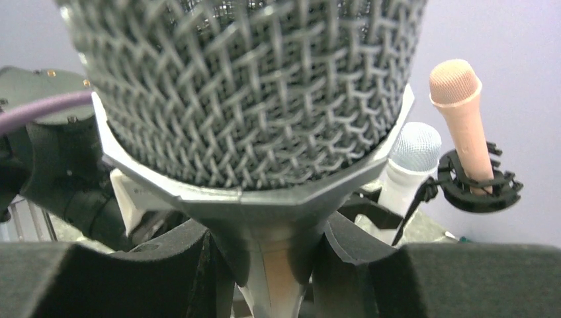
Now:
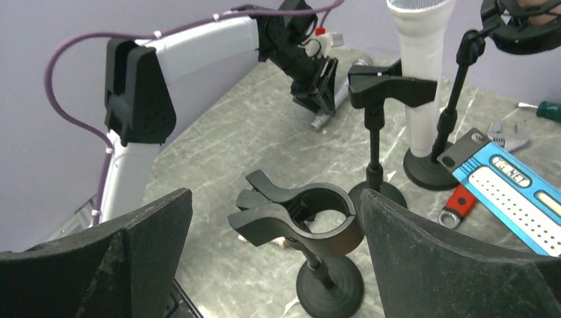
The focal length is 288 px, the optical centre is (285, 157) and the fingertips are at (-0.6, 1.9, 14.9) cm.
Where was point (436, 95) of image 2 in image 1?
[399, 225]
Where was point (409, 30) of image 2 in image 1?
[396, 179]
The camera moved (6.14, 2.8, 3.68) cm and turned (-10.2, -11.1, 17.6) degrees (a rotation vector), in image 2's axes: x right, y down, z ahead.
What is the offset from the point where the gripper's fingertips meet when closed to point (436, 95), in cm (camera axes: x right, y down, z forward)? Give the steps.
In image 1: (399, 225)
Lens distortion: small
Corrected for the turn = (399, 225) rotated by (10.2, 11.1, -17.6) degrees = (476, 128)
Disparity in x = 476 - 436 = 40 px
Pixels from centre = 476 - 285 = 191 px
Depth = (focal length · move right - pixels from centre · move ahead) / disparity = (288 · 6.14 - 191 · 3.68) / 40 = (1768.32 - 702.88) / 40 = 1065.44 / 40 = 26.6 cm
Right of the camera ≈ 14.1 cm
Down from the camera ≈ -5.9 cm
Offset = (right, down, depth) - fingertips = (14.1, -5.9, 26.6) - (-0.6, 1.9, 14.9) = (14.7, -7.8, 11.7) cm
Between the fingers? no
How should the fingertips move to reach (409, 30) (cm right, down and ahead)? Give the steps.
In image 1: (396, 179)
Lens distortion: small
Corrected for the turn = (396, 179) rotated by (10.2, 11.1, -17.6) degrees = (461, 80)
Disparity in x = 461 - 409 = 52 px
Pixels from centre = 461 - 285 = 176 px
Depth = (focal length · move right - pixels from centre · move ahead) / disparity = (288 · 6.14 - 176 · 3.68) / 52 = (1768.32 - 647.68) / 52 = 1120.64 / 52 = 21.6 cm
Right of the camera = (x - centre x) · depth / focal length = (409 - 285) · 21.6 / 288 = 9.3 cm
Down from the camera = (y - centre y) · depth / focal length = (30 - 157) · 21.6 / 288 = -9.5 cm
Offset = (right, down, depth) - fingertips = (9.3, -9.5, 21.6) - (-0.6, 1.9, 14.9) = (9.9, -11.4, 6.7) cm
Between the fingers? no
